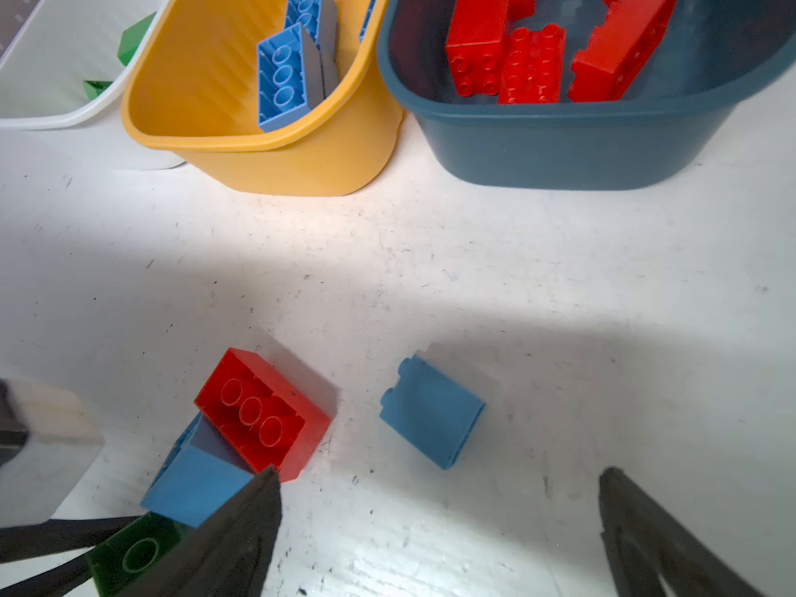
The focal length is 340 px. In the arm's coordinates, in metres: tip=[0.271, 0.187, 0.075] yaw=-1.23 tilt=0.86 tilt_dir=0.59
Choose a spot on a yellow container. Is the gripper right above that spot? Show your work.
Yellow container: at (191, 85)
Where the gripper would land: (477, 462)
Offset right in the picture: about -0.178 m
Offset up in the picture: about 0.221 m
Picture right, in the arm's axes = (cos(yaw), sin(yaw)) = (cos(-1.23), sin(-1.23)) = (0.334, -0.942)
Picture up, in the arm's axes = (-sin(yaw), cos(yaw)) = (0.942, 0.334)
Move = offset right * picture right + offset up * picture up = -0.178 * (0.334, -0.942) + 0.221 * (0.942, 0.334) = (0.149, 0.241) m
Goal = tip + move = (0.271, 0.187) + (0.149, 0.241) = (0.420, 0.428) m
Length of the move = sqrt(0.149^2 + 0.241^2) = 0.283 m
Lined up (within 0.02 m)? 0.283 >= 0.02, so no
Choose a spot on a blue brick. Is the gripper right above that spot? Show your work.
Blue brick: at (430, 409)
Where the gripper would land: (477, 462)
Offset right in the picture: about -0.018 m
Offset up in the picture: about 0.021 m
Picture right, in the arm's axes = (cos(yaw), sin(yaw)) = (cos(-1.23), sin(-1.23)) = (0.334, -0.942)
Picture up, in the arm's axes = (-sin(yaw), cos(yaw)) = (0.942, 0.334)
Move = offset right * picture right + offset up * picture up = -0.018 * (0.334, -0.942) + 0.021 * (0.942, 0.334) = (0.014, 0.024) m
Goal = tip + move = (0.271, 0.187) + (0.014, 0.024) = (0.285, 0.211) m
Length of the move = sqrt(0.014^2 + 0.024^2) = 0.028 m
Lined up (within 0.02 m)? 0.028 >= 0.02, so no
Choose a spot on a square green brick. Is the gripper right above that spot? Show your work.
Square green brick: at (125, 556)
Where the gripper would land: (477, 462)
Offset right in the picture: about -0.165 m
Offset up in the picture: about -0.038 m
Picture right, in the arm's axes = (cos(yaw), sin(yaw)) = (cos(-1.23), sin(-1.23)) = (0.334, -0.942)
Picture up, in the arm's axes = (-sin(yaw), cos(yaw)) = (0.942, 0.334)
Move = offset right * picture right + offset up * picture up = -0.165 * (0.334, -0.942) + (-0.038) * (0.942, 0.334) = (-0.091, 0.143) m
Goal = tip + move = (0.271, 0.187) + (-0.091, 0.143) = (0.180, 0.330) m
Length of the move = sqrt((-0.091)^2 + 0.143^2) = 0.169 m
Lined up (within 0.02 m)? 0.169 >= 0.02, so no
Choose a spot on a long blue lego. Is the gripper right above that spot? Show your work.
Long blue lego: at (288, 52)
Where the gripper would land: (477, 462)
Offset right in the picture: about -0.096 m
Offset up in the picture: about 0.214 m
Picture right, in the arm's axes = (cos(yaw), sin(yaw)) = (cos(-1.23), sin(-1.23)) = (0.334, -0.942)
Picture up, in the arm's axes = (-sin(yaw), cos(yaw)) = (0.942, 0.334)
Move = offset right * picture right + offset up * picture up = -0.096 * (0.334, -0.942) + 0.214 * (0.942, 0.334) = (0.170, 0.162) m
Goal = tip + move = (0.271, 0.187) + (0.170, 0.162) = (0.441, 0.349) m
Length of the move = sqrt(0.170^2 + 0.162^2) = 0.235 m
Lined up (within 0.02 m)? 0.235 >= 0.02, so no
